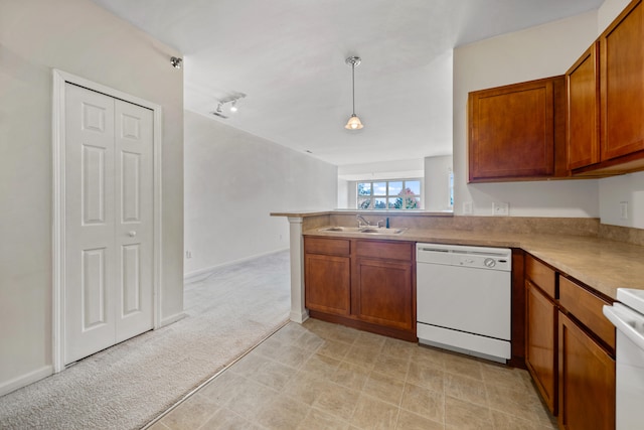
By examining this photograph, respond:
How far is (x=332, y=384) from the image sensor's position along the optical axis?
163 centimetres

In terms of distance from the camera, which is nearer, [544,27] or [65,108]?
[65,108]

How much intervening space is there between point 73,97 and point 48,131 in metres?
0.31

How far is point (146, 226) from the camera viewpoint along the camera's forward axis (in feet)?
7.32

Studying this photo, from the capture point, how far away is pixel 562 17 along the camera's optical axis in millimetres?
1983

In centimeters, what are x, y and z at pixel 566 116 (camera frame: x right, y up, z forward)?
(171, 69, 175)

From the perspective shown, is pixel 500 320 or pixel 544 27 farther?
pixel 544 27

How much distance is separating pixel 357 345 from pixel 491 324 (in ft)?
3.29

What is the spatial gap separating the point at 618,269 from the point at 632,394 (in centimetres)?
52

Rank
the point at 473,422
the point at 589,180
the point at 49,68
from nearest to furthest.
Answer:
the point at 473,422
the point at 49,68
the point at 589,180

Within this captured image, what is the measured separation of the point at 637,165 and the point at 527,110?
721 millimetres

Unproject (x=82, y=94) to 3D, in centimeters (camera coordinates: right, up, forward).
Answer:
(-176, 89, 182)

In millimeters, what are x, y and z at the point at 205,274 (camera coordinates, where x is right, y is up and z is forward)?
(-1907, -974, 4082)

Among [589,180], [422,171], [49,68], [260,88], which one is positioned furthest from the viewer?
[422,171]

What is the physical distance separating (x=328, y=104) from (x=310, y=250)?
242 centimetres

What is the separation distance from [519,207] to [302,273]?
80.6 inches

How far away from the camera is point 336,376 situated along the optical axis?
1709 millimetres

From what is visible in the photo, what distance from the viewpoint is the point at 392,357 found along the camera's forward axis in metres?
1.90

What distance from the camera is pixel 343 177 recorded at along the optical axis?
32.2ft

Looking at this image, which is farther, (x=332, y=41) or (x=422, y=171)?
(x=422, y=171)

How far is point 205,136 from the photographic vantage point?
4.18 m

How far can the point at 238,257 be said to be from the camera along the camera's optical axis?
4.86 m

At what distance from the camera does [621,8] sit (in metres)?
1.65
